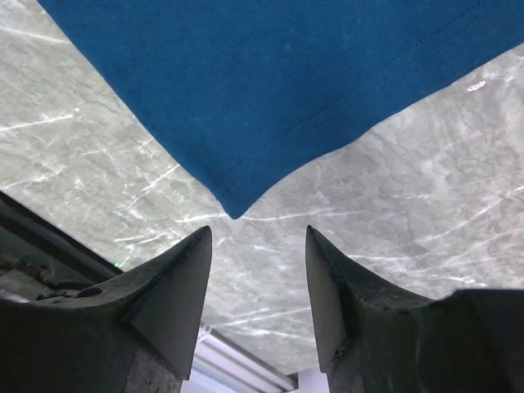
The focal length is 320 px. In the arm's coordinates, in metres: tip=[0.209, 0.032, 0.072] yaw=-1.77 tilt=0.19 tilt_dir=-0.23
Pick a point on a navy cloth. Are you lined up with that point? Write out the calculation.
Navy cloth: at (248, 88)
Where the gripper would land: (260, 162)
Error right in the image ≈ -0.005 m
Error up in the image ≈ 0.045 m
Image right, in the arm's axes = (cos(yaw), sin(yaw)) = (cos(-1.77), sin(-1.77)) = (-0.198, -0.980)
Image up, in the arm's axes = (-sin(yaw), cos(yaw)) = (0.980, -0.198)
Move = error right × image right + error up × image up = -0.005 × (-0.198, -0.980) + 0.045 × (0.980, -0.198) = (0.045, -0.004) m
New position = tip + move = (0.209, 0.032) + (0.045, -0.004) = (0.254, 0.028) m
Length of the move = √(0.045² + (-0.004)²) = 0.045 m
Lined up (within 0.02 m)? 0.045 ≥ 0.02, so no
